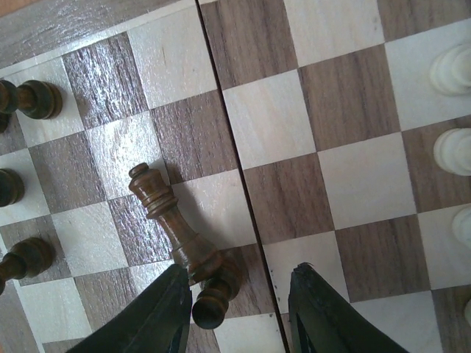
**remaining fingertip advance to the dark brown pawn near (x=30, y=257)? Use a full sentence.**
The remaining forward travel before the fingers are even with the dark brown pawn near (x=30, y=257) is 2.3 centimetres.

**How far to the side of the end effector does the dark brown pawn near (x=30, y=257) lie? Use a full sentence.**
With respect to the gripper tips, the lateral displacement of the dark brown pawn near (x=30, y=257) is 9.0 centimetres to the left.

